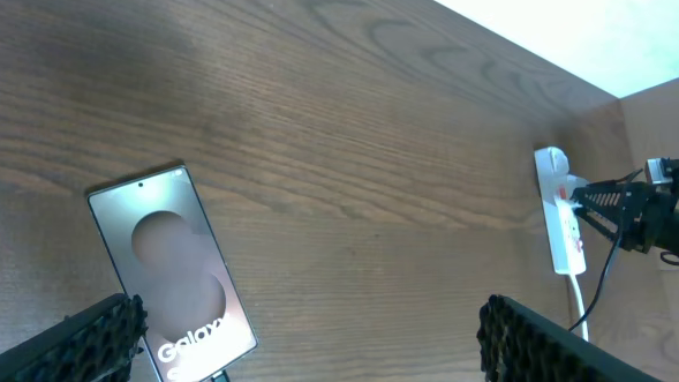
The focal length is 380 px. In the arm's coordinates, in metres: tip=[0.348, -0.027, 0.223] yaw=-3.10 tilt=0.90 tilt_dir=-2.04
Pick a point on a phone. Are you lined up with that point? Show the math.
Phone: pixel (146, 210)
Spot straight below the gripper: (152, 304)
Offset right in the picture ≈ -0.013 m
Offset up in the picture ≈ 0.069 m
Picture right, in the arm's axes = (cos(yaw), sin(yaw)) = (cos(-3.10), sin(-3.10)) = (-0.999, -0.042)
Picture up, in the arm's axes = (-sin(yaw), cos(yaw)) = (0.042, -0.999)
Move = offset right × picture right + offset up × picture up = -0.013 × (-0.999, -0.042) + 0.069 × (0.042, -0.999) = (0.016, -0.068) m
Target = tip + move = (0.348, -0.027) + (0.016, -0.068) = (0.364, -0.095) m
Length of the move = √(0.016² + (-0.068)²) = 0.070 m
Lined up (within 0.02 m)? 0.070 ≥ 0.02, so no
